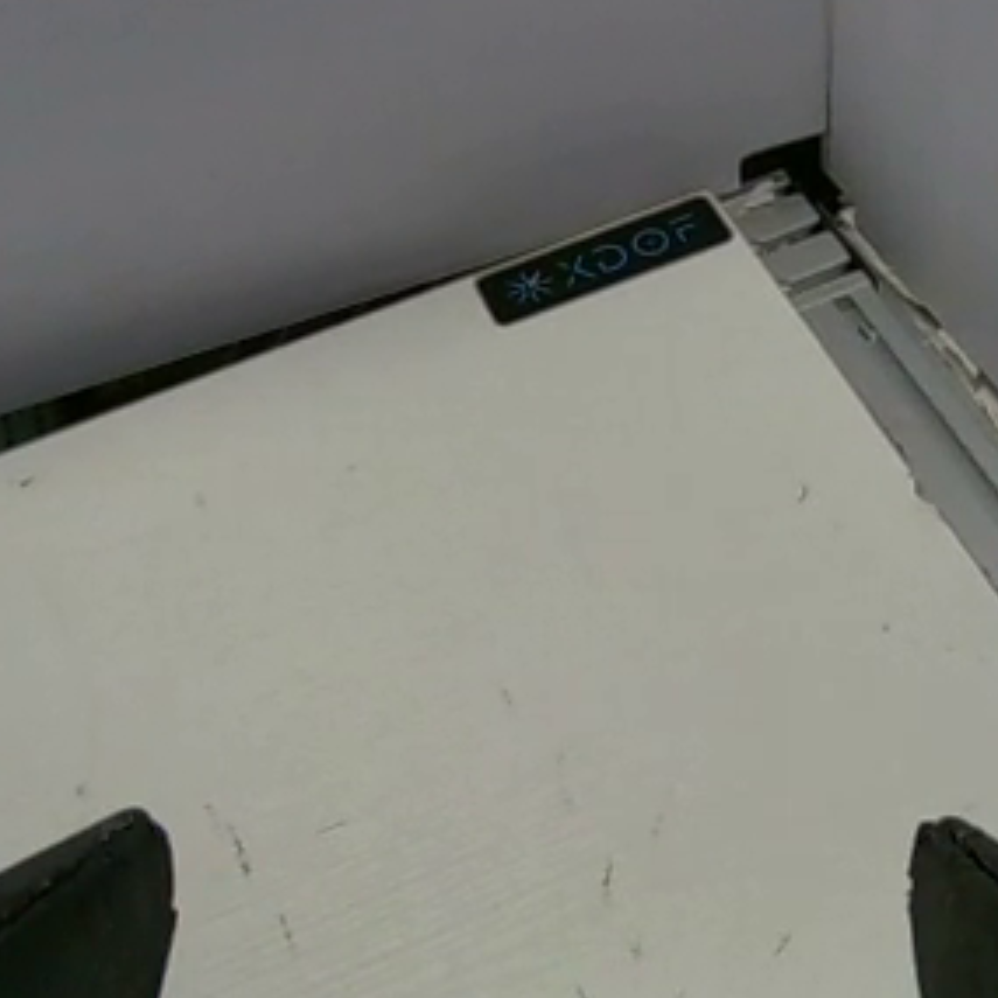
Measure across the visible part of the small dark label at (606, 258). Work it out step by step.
Real size ≈ 10.9 cm
Endpoints: (488, 302), (721, 216)
Size in the image = sqrt((721 - 488)^2 + (302 - 216)^2) = 248 px
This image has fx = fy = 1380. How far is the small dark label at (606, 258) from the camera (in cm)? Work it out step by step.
Distance = focal length * real size / size in the image = 1380 * 10.9 / 248 = 60.7 cm
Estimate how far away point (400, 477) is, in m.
0.545
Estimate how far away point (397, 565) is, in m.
0.524
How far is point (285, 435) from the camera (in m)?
0.566
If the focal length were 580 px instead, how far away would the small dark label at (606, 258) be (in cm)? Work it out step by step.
Distance = focal length * real size / size in the image = 580 * 10.9 / 248 = 25.5 cm
